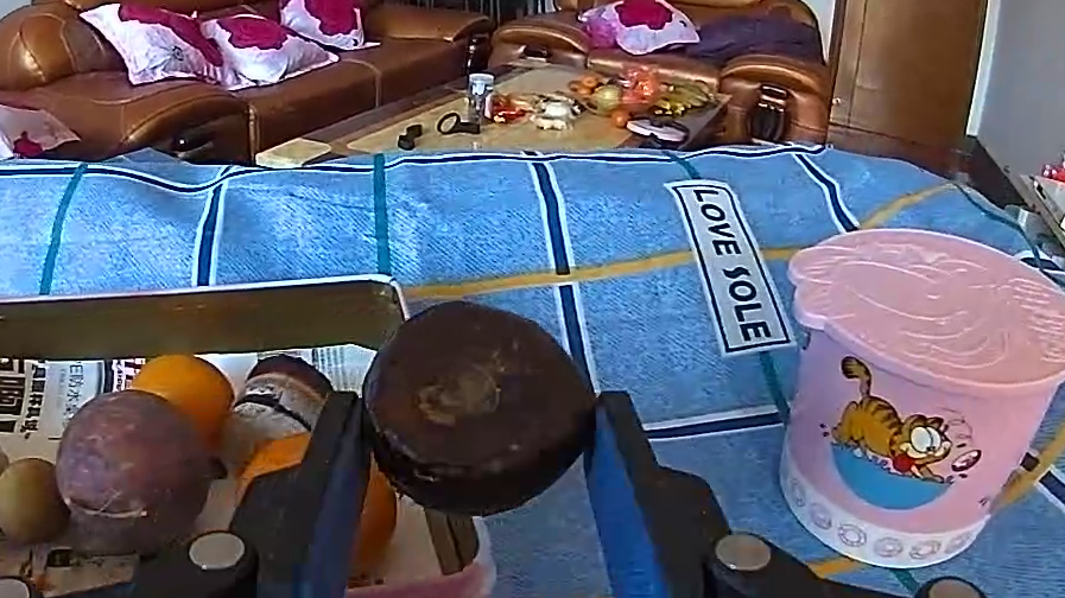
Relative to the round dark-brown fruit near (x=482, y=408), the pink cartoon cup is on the right in the image.
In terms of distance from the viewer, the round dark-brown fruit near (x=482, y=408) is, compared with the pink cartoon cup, closer.
